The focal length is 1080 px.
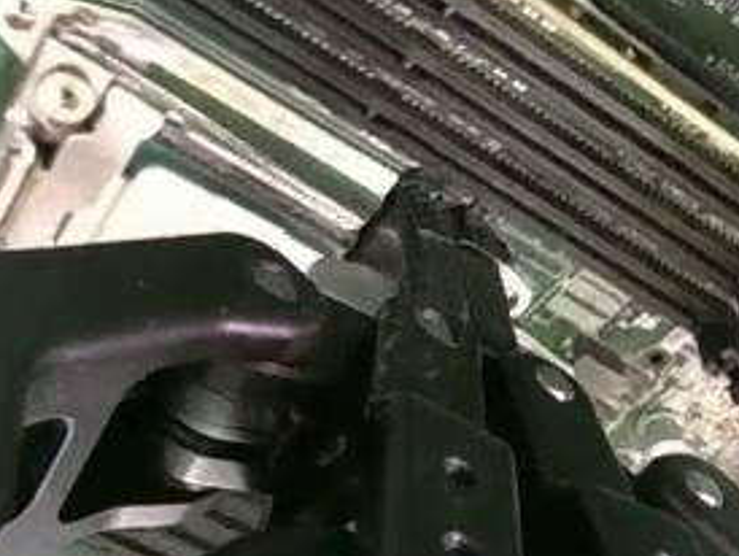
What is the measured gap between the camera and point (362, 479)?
92mm

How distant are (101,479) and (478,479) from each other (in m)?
0.038

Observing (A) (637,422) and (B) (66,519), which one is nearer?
(B) (66,519)

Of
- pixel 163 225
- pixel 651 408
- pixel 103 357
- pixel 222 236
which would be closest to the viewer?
pixel 103 357

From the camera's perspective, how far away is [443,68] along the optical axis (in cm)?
16.3

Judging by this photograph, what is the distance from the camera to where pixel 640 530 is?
0.312ft

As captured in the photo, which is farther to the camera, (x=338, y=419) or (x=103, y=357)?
(x=338, y=419)

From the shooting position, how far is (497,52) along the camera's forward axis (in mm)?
160

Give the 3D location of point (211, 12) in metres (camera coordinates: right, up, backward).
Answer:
(-0.024, 0.040, -0.161)

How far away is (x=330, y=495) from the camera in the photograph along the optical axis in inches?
3.91

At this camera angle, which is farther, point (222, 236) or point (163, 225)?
point (163, 225)

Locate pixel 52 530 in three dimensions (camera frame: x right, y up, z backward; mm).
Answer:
(-29, -23, -96)

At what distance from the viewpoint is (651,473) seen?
0.118m

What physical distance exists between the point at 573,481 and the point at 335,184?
85 millimetres

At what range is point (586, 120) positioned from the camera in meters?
0.166

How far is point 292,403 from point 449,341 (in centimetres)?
2.0

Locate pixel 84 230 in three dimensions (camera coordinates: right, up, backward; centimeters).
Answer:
(-4.8, 0.8, -18.1)

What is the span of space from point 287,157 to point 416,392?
8.0 cm

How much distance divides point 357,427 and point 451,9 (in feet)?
0.255

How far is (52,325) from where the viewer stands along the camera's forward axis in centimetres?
8.7

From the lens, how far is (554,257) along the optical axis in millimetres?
187

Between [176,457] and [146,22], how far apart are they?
0.082m

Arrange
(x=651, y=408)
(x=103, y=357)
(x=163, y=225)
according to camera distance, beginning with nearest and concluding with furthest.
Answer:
(x=103, y=357) < (x=163, y=225) < (x=651, y=408)
